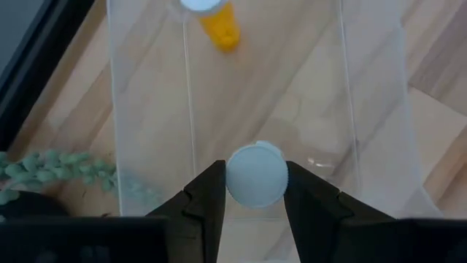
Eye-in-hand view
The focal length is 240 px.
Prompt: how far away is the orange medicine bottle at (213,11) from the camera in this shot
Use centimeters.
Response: Somewhere near 11.8 cm.

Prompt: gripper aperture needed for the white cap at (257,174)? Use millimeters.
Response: Around 26 mm across.

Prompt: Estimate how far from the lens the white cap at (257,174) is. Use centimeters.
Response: The camera is 9.4 cm from the white cap at (257,174).

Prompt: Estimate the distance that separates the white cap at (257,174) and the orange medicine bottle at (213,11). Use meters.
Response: ~0.084 m

